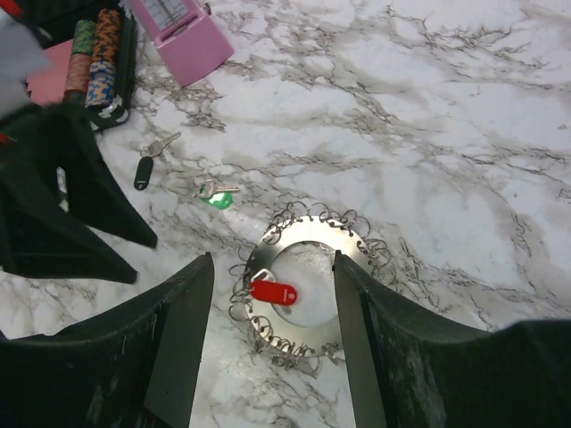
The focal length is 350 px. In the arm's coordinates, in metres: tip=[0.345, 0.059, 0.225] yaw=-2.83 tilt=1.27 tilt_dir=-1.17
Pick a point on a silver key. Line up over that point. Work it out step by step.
Silver key: at (157, 146)
Spot straight below the gripper: (341, 314)
Error right in the image ≈ -0.234 m
Error up in the image ≈ 0.231 m
Image right, in the arm's axes = (cos(yaw), sin(yaw)) = (cos(-2.83), sin(-2.83)) = (-0.952, -0.307)
Image up, in the arm's axes = (-sin(yaw), cos(yaw)) = (0.307, -0.952)
Move = error right × image right + error up × image up = -0.234 × (-0.952, -0.307) + 0.231 × (0.307, -0.952) = (0.294, -0.148) m
Goal = tip + move = (0.345, 0.059) + (0.294, -0.148) = (0.639, -0.089) m
Length of the move = √(0.294² + (-0.148)²) = 0.329 m
Lined up before moving (within 0.02 m)? 0.329 ≥ 0.02, so no
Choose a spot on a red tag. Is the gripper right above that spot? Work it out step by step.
Red tag: at (277, 293)
Spot straight below the gripper: (341, 314)
Error right in the image ≈ -0.062 m
Error up in the image ≈ 0.022 m
Image right, in the arm's axes = (cos(yaw), sin(yaw)) = (cos(-2.83), sin(-2.83)) = (-0.952, -0.307)
Image up, in the arm's axes = (-sin(yaw), cos(yaw)) = (0.307, -0.952)
Move = error right × image right + error up × image up = -0.062 × (-0.952, -0.307) + 0.022 × (0.307, -0.952) = (0.066, -0.002) m
Goal = tip + move = (0.345, 0.059) + (0.066, -0.002) = (0.411, 0.057) m
Length of the move = √(0.066² + (-0.002)²) = 0.066 m
Lined up (within 0.02 m)? 0.066 ≥ 0.02, so no
